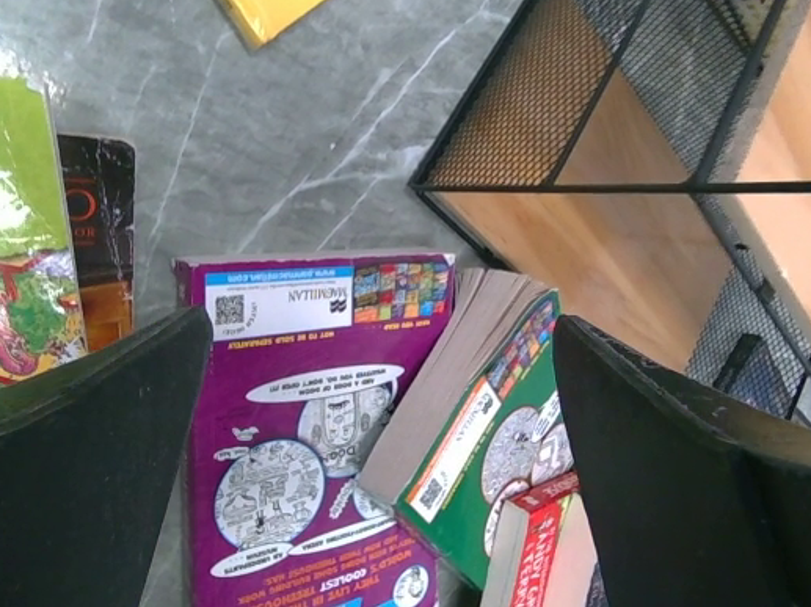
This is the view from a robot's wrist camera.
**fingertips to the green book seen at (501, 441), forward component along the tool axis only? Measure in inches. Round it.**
2 inches

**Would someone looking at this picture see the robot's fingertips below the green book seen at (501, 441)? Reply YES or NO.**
NO

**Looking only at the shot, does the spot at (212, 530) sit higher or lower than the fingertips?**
lower

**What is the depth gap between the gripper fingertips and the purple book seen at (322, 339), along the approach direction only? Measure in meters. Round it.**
0.06 meters

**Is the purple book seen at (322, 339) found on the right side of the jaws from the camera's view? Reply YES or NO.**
NO

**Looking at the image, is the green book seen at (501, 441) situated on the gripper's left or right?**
right

